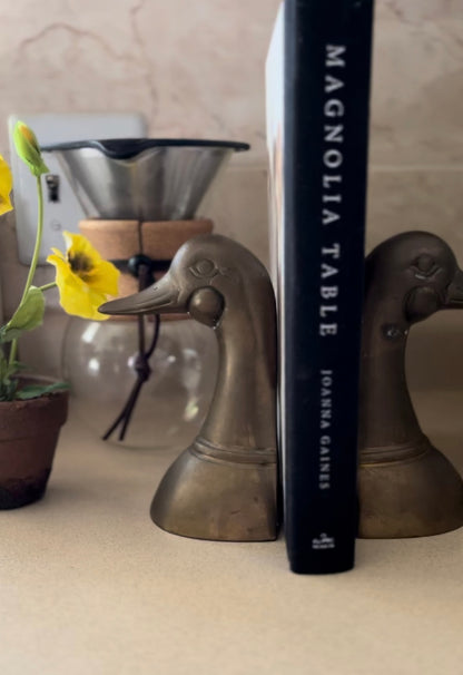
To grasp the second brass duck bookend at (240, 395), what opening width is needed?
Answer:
0.097 metres.
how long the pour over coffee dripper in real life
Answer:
0.186 metres.
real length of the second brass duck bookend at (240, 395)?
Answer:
0.156 metres.
